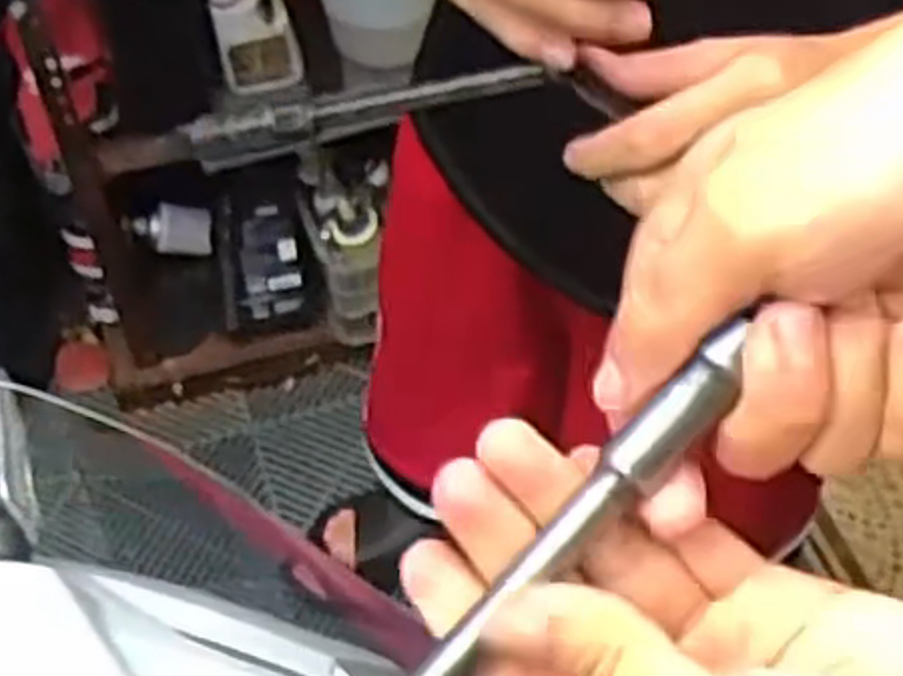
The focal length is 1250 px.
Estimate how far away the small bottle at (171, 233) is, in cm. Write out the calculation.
Endpoints: (130, 226), (212, 232)
Physical size ≈ 10.9 cm
Apparent size = √((212 - 130)² + (232 - 226)²) = 82 px
Distance from the camera = focal length · physical size / apparent size = 1250 · 10.9 / 82 = 166.2 cm
